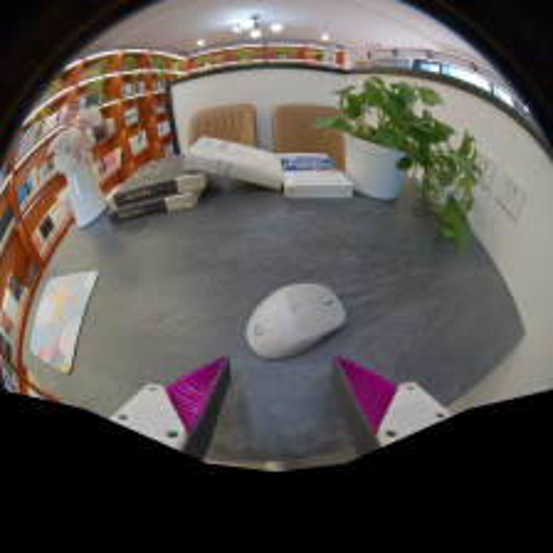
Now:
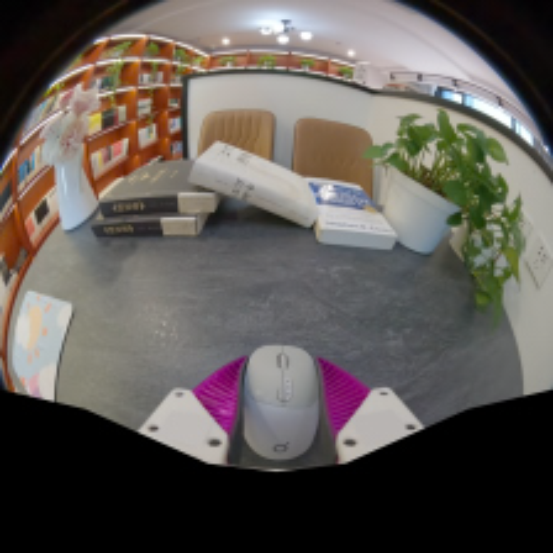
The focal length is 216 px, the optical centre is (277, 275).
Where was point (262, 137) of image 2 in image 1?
[246, 127]
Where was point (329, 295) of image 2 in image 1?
[293, 230]
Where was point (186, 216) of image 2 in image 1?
[184, 193]
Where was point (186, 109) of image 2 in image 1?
[172, 113]
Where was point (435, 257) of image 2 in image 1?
[398, 202]
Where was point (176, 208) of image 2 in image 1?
[175, 189]
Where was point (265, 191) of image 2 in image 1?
[240, 166]
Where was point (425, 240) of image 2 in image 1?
[384, 187]
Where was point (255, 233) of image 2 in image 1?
[237, 199]
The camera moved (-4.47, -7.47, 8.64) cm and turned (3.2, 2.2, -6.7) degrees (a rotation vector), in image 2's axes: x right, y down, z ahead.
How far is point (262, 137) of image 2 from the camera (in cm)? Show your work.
Match in image 1: (246, 127)
Lens distortion: too large to triangulate
Estimated depth: about 97.1 cm
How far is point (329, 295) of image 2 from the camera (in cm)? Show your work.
Match in image 1: (293, 230)
Lens distortion: small
Corrected for the turn = (293, 230) rotated by (-3.2, -2.2, 6.7) degrees = (289, 244)
Disparity in y = 244 - 295 = -51 px
Pixels from centre = 244 - 275 = -31 px
Depth = (focal length * move down - pixels from centre * move ahead) / disparity = (216 * (-7.47) - (-31) * 8.64) / (-51) = (-1613.52 - (-267.84)) / (-51) = -1345.68 / (-51) = 26.4 cm
